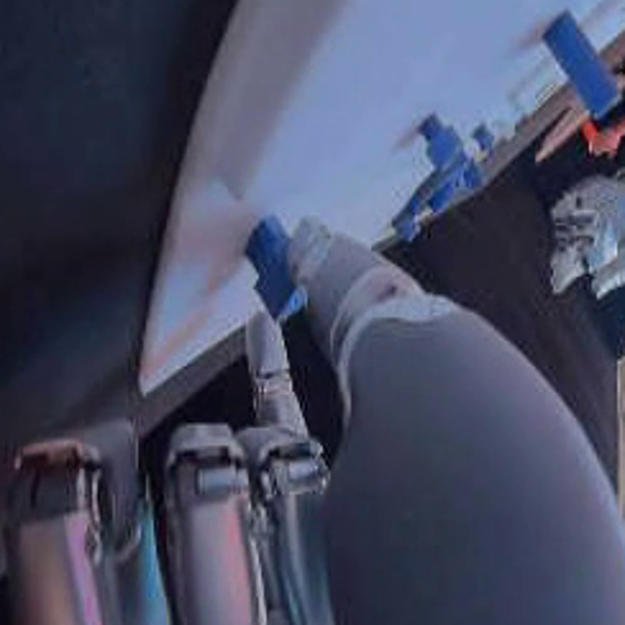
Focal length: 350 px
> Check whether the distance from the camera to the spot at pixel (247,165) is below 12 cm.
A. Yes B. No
A.
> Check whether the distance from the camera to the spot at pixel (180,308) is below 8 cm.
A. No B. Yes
A.
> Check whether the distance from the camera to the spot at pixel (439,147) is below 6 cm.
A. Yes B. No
B.
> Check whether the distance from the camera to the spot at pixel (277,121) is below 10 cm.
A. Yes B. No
A.
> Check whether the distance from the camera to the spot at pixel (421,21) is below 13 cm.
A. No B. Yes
B.
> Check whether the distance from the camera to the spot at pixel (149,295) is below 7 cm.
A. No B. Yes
A.
